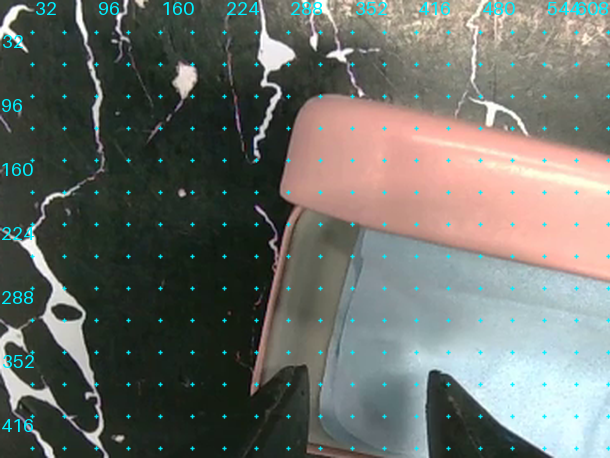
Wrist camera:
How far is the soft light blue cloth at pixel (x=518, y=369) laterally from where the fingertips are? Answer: I'd say 3.9 cm right.
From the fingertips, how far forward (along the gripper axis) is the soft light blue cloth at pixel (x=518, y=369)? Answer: Close to 1.3 cm.
